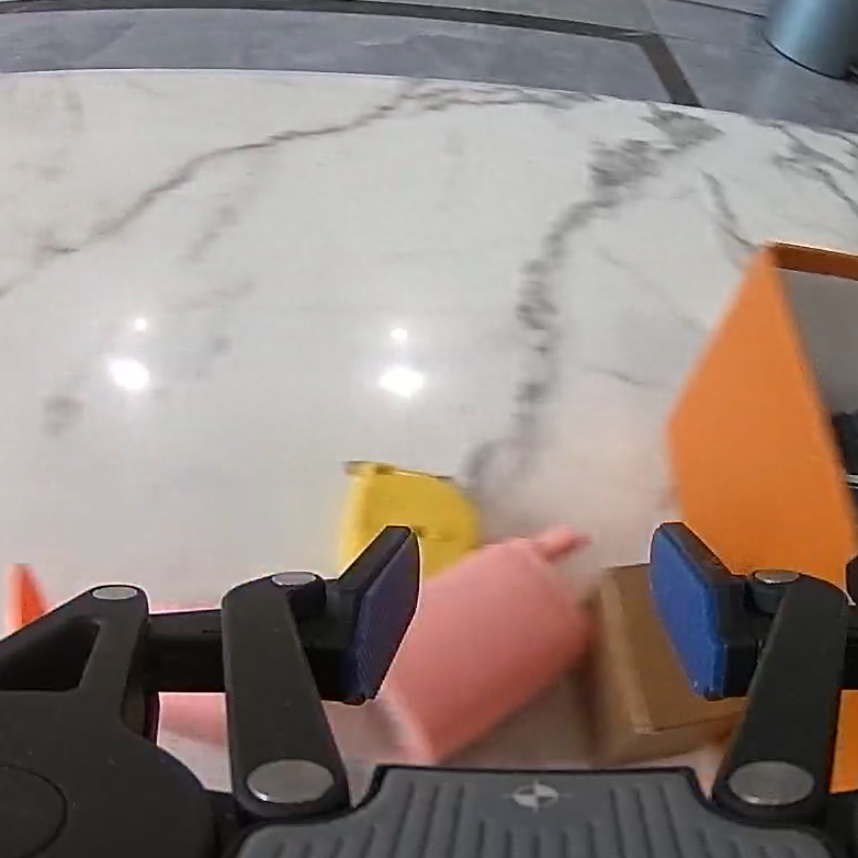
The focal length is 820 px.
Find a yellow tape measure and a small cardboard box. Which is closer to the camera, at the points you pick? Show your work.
Yellow tape measure: pixel (410, 506), depth ≈ 30.7 cm
Small cardboard box: pixel (641, 659), depth ≈ 24.6 cm
Compare the depths: 24.6 < 30.7
Closer to the camera: small cardboard box
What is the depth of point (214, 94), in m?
0.480
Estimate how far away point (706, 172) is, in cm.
53.7
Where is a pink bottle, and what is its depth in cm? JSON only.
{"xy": [487, 648], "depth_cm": 24.3}
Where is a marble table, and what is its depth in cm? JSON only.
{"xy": [147, 232], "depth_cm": 39.3}
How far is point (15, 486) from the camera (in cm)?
28.7
